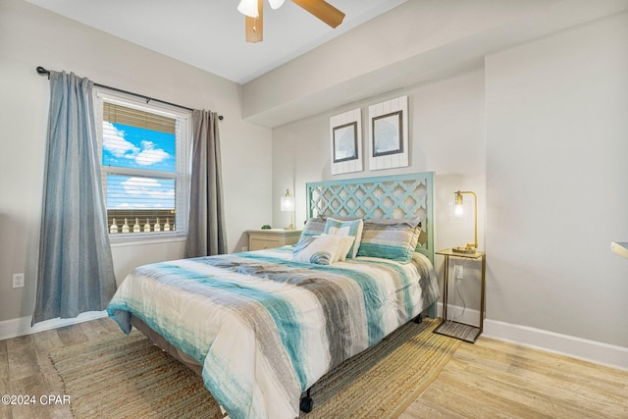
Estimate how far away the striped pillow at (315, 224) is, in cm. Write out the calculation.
Opposite edges: (301, 234), (325, 219)
True size ≈ 31.2 cm
Apparent size = sqrt((325 - 301)^2 + (234 - 219)^2) = 28 px
Focal length ≈ 290 px
Depth = focal length * true size / apparent size = 290 * 31.2 / 28 = 323.1 cm
